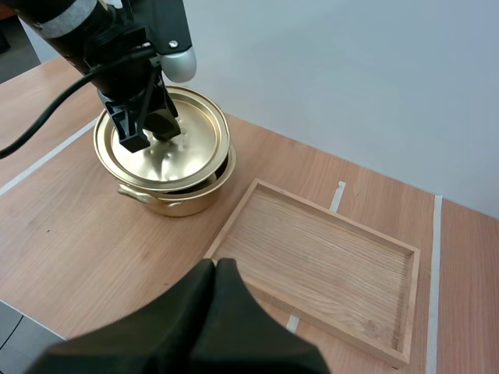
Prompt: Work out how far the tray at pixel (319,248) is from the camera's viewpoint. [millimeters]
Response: About 420 millimeters from the camera.

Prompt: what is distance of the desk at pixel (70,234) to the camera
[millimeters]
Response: It's roughly 398 millimeters from the lens.

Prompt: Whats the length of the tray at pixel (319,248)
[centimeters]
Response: It's about 25.7 centimeters long.

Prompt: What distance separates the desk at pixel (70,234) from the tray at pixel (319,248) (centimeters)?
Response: Close to 33.6 centimeters.

